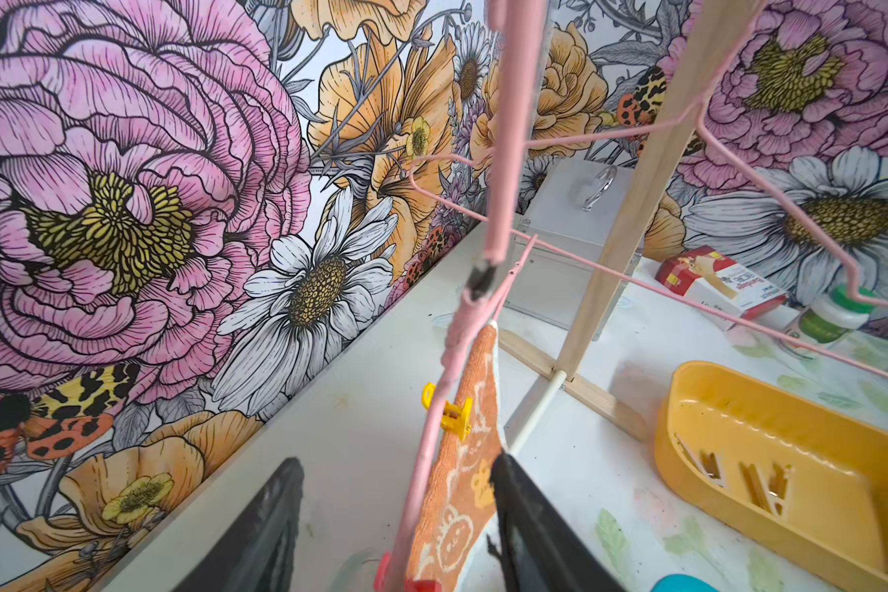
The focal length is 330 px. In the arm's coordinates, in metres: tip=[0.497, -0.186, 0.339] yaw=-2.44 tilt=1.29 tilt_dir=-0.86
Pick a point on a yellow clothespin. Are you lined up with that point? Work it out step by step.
Yellow clothespin: at (456, 416)
Spot straight below the gripper: (409, 558)
Error right in the image ~ 0.029 m
Error up in the image ~ 0.058 m
Image right, in the arm's axes = (cos(yaw), sin(yaw)) = (cos(-2.44), sin(-2.44)) = (-0.764, -0.645)
Image up, in the arm's axes = (-sin(yaw), cos(yaw)) = (0.645, -0.764)
Move = error right * image right + error up * image up = 0.029 * (-0.764, -0.645) + 0.058 * (0.645, -0.764) = (0.015, -0.063) m
New position = tip + move = (0.497, -0.186) + (0.015, -0.063) = (0.512, -0.249) m
Length of the move = sqrt(0.015**2 + (-0.063)**2) = 0.065 m
Lined up (within 0.02 m)? 0.065 >= 0.02, so no
